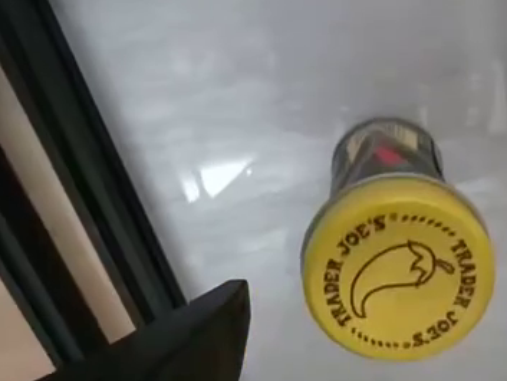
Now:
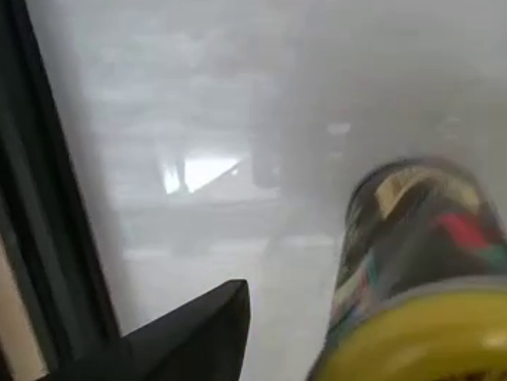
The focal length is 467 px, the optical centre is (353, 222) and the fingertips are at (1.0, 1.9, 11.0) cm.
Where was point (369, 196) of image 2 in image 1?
[343, 153]
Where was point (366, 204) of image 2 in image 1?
[342, 159]
